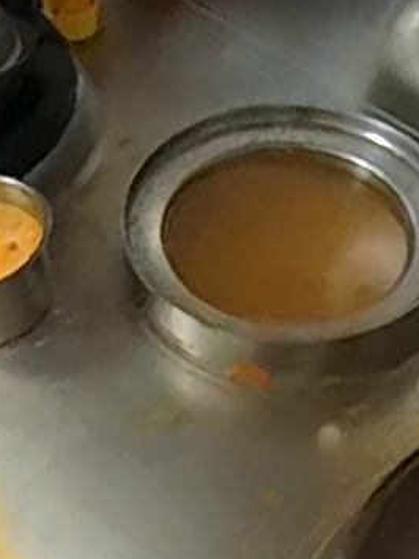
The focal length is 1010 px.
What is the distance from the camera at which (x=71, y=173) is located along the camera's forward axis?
106.0cm

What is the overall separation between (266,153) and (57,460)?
357mm

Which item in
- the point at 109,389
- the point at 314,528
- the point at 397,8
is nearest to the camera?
the point at 314,528

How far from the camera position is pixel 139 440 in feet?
2.814

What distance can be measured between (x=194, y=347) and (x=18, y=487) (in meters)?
0.194

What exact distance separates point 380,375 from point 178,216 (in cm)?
24.9

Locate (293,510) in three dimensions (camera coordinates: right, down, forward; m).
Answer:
(0.066, 0.181, 0.806)

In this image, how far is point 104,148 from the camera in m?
1.094

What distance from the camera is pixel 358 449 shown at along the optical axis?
0.844 meters

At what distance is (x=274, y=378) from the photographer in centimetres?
87.5

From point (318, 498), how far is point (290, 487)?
0.079 ft

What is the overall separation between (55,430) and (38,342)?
0.306ft

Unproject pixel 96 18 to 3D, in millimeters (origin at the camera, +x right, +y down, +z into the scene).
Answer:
(-141, -328, 1252)

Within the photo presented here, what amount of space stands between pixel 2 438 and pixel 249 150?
363 mm

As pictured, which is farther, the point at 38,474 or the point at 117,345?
the point at 117,345

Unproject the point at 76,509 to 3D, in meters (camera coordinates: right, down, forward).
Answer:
(-0.106, 0.183, 0.817)

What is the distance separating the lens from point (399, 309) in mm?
874

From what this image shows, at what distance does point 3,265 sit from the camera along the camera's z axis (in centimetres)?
91.7

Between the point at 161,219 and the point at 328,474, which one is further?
the point at 161,219

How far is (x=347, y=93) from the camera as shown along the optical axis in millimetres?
1150

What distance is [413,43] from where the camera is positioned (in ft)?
3.714

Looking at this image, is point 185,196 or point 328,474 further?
point 185,196

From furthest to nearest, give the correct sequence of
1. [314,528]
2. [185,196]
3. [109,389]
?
[185,196]
[109,389]
[314,528]
